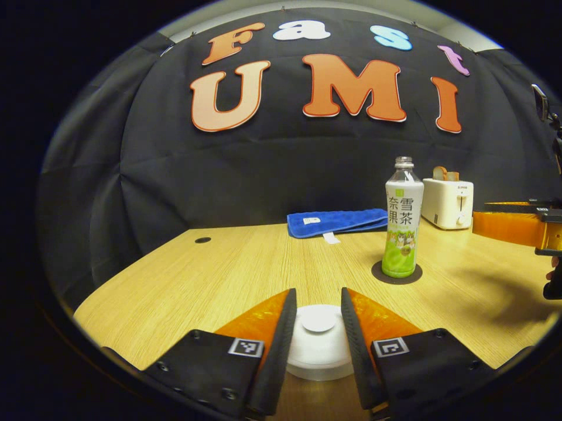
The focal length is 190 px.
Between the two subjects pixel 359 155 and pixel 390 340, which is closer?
pixel 390 340

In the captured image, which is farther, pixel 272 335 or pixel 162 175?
pixel 162 175

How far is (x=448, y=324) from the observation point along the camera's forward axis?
0.121m

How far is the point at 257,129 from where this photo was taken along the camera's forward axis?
1.861ft

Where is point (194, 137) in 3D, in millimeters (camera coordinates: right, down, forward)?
(-325, -291, 578)

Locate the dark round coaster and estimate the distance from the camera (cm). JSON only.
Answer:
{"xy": [379, 274], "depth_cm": 29.1}

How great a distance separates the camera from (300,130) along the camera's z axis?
0.555 meters

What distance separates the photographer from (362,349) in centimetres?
5.6

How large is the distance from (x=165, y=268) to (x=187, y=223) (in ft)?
1.062

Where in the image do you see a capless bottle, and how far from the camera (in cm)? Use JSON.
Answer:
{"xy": [403, 224], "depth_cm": 24.0}

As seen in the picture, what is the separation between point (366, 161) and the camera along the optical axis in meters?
0.554

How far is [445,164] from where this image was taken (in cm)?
48.2

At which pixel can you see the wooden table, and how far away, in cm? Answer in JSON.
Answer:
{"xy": [222, 274], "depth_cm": 36.9}

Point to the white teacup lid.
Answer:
[318, 342]

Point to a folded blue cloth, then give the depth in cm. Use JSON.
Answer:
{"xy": [336, 222], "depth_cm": 55.6}

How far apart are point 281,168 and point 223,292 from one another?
0.458 m

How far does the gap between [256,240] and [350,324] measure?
1.619 feet

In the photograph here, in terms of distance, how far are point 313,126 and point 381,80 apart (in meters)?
0.332

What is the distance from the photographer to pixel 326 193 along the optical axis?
2.022ft

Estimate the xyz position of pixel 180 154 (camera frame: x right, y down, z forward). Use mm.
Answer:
(-383, -231, 593)

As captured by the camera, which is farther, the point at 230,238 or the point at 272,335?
the point at 230,238

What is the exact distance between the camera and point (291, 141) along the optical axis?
57.2 centimetres
